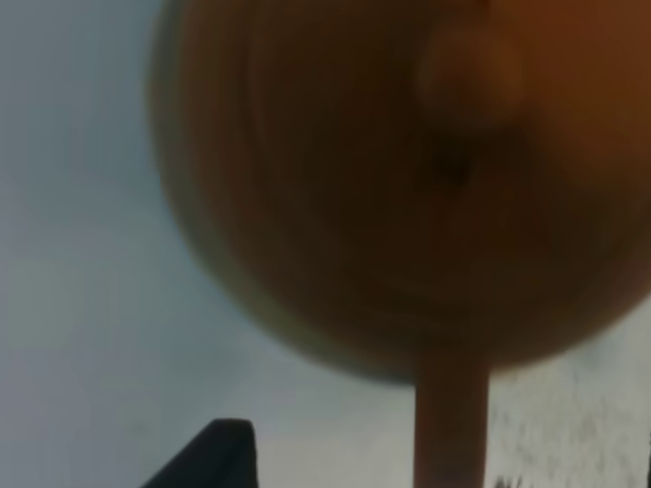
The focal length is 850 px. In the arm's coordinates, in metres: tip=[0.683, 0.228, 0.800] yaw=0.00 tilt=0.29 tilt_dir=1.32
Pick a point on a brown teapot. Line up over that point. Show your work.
Brown teapot: at (445, 127)
Going straight down, the gripper lands at: (456, 432)
Gap right in the image: about -0.003 m
Gap up in the image: about 0.047 m
Image right, in the arm's axes = (cos(yaw), sin(yaw)) = (cos(0.00), sin(0.00)) = (1.000, 0.000)
Image up, in the arm's axes = (-sin(yaw), cos(yaw)) = (0.000, 1.000)
Move = gap right * image right + gap up * image up = -0.003 * (1.000, 0.000) + 0.047 * (0.000, 1.000) = (-0.003, 0.047) m
New position = tip + move = (0.683, 0.228) + (-0.003, 0.047) = (0.680, 0.275) m
Distance to move = sqrt((-0.003)^2 + 0.047^2) = 0.047 m
Lined up before the move (within 0.02 m)? 0.047 >= 0.02, so no
